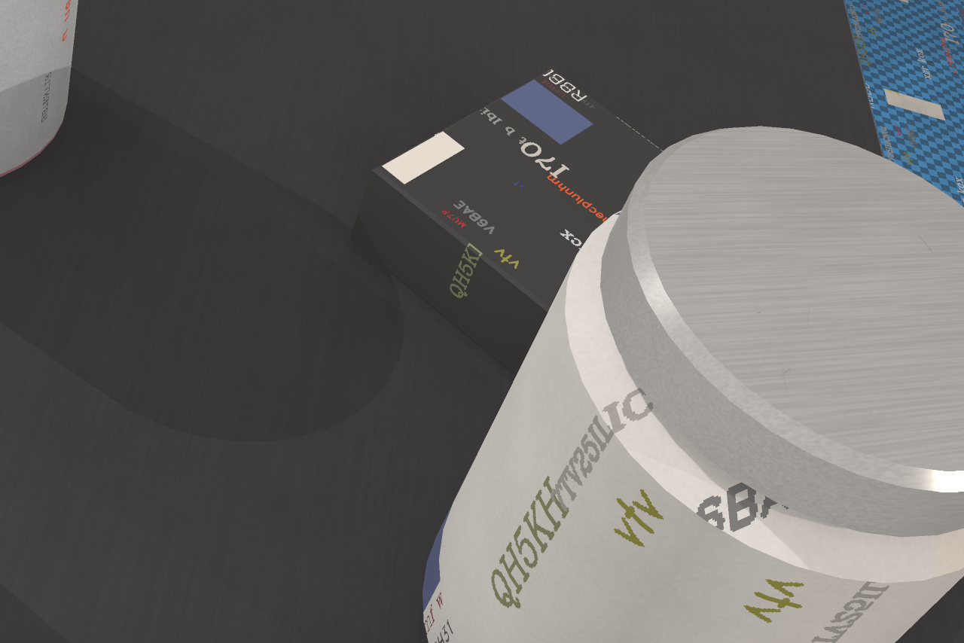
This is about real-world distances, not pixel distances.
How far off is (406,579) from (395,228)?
0.09 metres

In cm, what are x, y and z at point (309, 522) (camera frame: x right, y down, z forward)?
(-3.5, 4.1, 27.9)

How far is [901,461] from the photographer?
18.1 cm

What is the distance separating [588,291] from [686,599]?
1.92 inches

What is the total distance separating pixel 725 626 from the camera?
0.668 feet

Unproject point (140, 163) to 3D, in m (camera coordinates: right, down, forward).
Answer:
(-0.083, -0.039, 0.333)

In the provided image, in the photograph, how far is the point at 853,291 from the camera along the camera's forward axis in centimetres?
20.3

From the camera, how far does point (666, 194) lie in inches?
8.07

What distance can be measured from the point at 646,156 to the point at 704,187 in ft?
0.49

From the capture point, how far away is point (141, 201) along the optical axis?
32.5 centimetres

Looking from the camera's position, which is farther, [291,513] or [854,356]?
[291,513]

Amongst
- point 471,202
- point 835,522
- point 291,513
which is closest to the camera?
point 835,522

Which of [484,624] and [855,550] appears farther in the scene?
[484,624]

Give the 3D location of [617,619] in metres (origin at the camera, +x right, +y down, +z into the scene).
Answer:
(0.021, 0.046, 0.212)

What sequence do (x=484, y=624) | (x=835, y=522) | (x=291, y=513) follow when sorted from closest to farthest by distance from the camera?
1. (x=835, y=522)
2. (x=484, y=624)
3. (x=291, y=513)

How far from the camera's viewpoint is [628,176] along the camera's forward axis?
13.70 inches

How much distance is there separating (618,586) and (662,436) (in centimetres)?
2.8

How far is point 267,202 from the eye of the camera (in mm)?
338

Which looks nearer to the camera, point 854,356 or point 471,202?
point 854,356

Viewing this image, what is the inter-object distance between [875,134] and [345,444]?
0.764 feet

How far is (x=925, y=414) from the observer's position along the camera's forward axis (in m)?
0.19

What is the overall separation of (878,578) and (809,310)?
0.04 metres

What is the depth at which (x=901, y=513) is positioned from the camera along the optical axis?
186 millimetres
